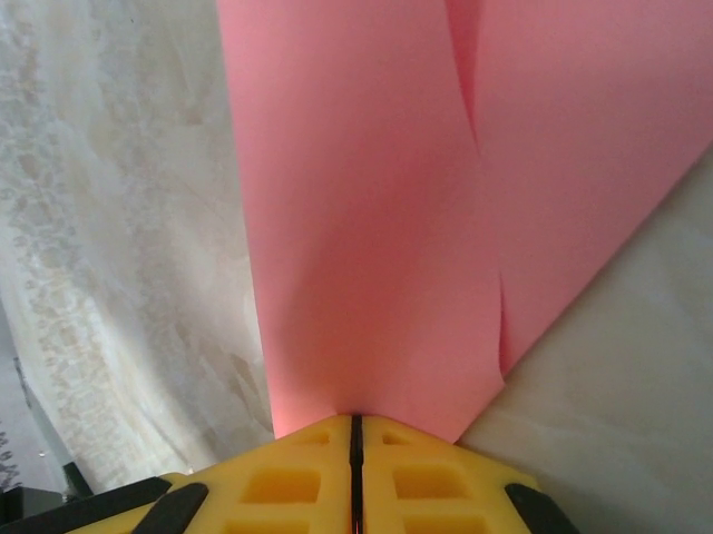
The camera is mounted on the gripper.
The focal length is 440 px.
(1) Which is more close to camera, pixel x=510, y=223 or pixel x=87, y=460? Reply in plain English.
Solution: In the comparison between pixel x=510, y=223 and pixel x=87, y=460, the closer to the camera is pixel x=510, y=223.
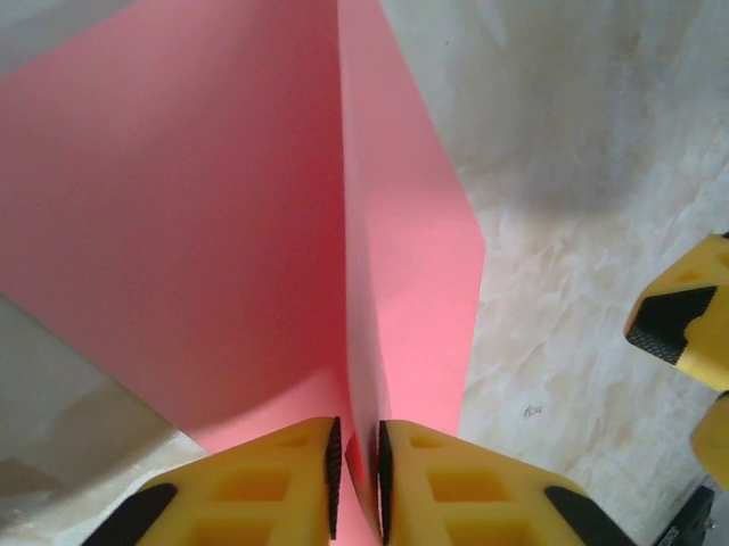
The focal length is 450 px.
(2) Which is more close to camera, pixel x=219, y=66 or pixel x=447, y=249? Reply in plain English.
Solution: In the comparison between pixel x=219, y=66 and pixel x=447, y=249, the closer to the camera is pixel x=219, y=66.
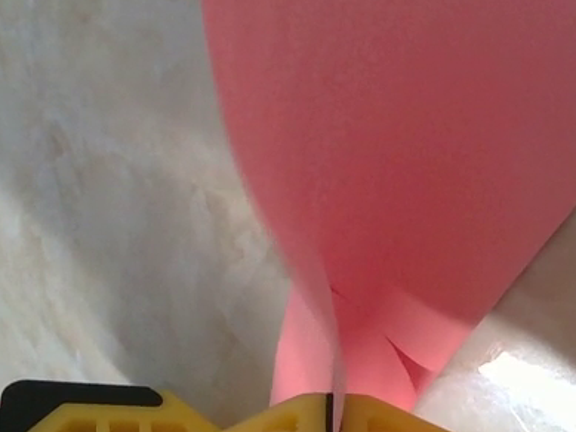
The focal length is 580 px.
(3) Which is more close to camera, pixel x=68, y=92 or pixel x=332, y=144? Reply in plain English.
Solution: In the comparison between pixel x=68, y=92 and pixel x=332, y=144, the closer to the camera is pixel x=332, y=144.
